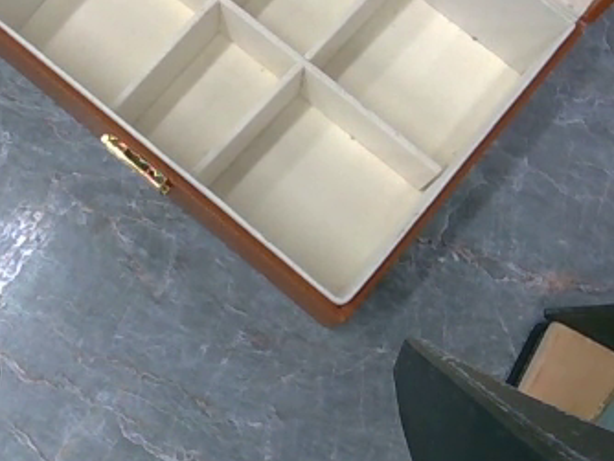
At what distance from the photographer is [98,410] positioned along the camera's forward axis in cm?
34.4

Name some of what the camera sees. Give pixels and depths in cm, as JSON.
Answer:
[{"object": "table", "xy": [170, 423], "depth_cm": 34.7}, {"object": "box", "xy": [252, 252], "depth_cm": 33.0}]

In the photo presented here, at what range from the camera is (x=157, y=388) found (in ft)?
1.147

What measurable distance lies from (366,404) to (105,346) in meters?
0.133

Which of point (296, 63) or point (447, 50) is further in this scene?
point (447, 50)

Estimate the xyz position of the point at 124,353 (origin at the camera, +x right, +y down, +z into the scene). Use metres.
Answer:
(-0.092, 0.062, 0.351)

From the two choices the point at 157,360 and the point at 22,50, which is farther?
the point at 157,360

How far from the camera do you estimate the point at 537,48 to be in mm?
368

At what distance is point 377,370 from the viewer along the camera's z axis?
36.3 cm

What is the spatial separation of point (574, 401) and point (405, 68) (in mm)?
183

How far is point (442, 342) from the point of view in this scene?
36.9 centimetres

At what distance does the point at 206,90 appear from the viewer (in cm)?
37.3

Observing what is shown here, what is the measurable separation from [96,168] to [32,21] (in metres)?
0.086

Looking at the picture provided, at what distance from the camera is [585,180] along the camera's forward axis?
391 millimetres

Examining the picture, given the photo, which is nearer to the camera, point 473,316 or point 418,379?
point 418,379

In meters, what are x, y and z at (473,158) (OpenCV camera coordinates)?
(0.070, -0.030, 0.322)

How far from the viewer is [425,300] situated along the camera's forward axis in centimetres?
37.2
